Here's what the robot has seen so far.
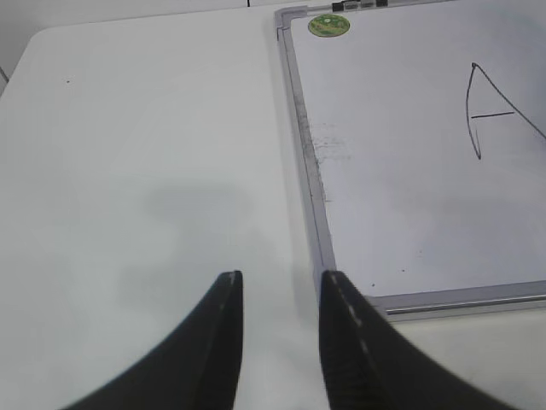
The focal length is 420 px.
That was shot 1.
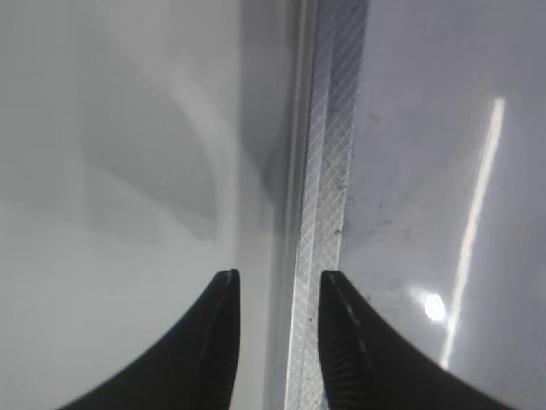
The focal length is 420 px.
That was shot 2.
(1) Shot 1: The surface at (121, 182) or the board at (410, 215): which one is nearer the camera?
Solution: The closer one is the board at (410, 215).
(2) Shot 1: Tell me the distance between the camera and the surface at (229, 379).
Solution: It's about 95 mm away.
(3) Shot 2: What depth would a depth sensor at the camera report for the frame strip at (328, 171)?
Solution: Close to 129 mm.
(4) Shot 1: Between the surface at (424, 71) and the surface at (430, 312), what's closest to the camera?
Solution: The surface at (430, 312) is closer.
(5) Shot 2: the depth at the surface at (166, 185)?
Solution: 123 mm.
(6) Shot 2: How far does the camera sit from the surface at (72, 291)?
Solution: Roughly 126 mm from the viewpoint.
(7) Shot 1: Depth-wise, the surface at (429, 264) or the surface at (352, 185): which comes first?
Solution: The surface at (429, 264), I think.
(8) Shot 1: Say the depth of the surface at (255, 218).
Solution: The camera is 377 mm from the surface at (255, 218).
